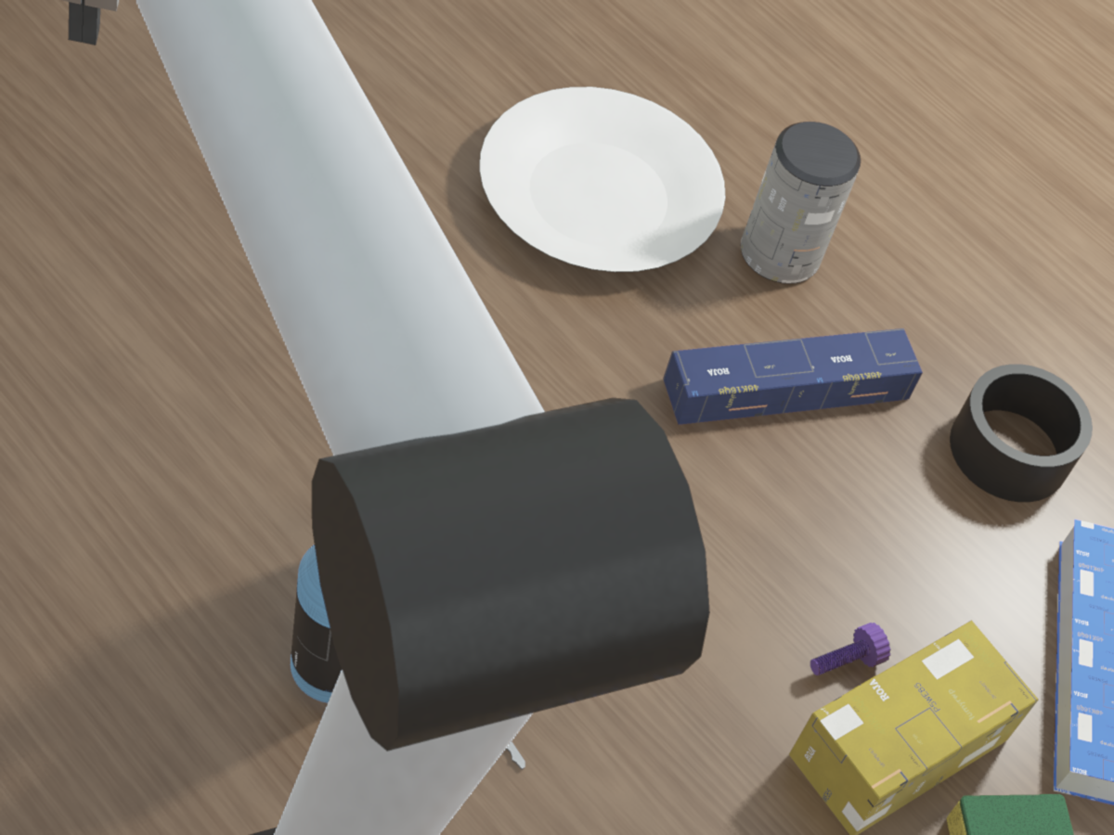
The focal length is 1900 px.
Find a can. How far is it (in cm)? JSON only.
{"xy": [799, 201], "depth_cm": 142.5}
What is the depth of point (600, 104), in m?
1.56
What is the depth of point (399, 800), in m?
0.64
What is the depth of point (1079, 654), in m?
1.30
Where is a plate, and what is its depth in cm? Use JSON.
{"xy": [602, 179], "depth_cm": 153.5}
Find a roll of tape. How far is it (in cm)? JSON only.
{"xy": [1034, 404], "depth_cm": 144.8}
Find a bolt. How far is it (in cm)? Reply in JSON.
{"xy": [862, 648], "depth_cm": 129.3}
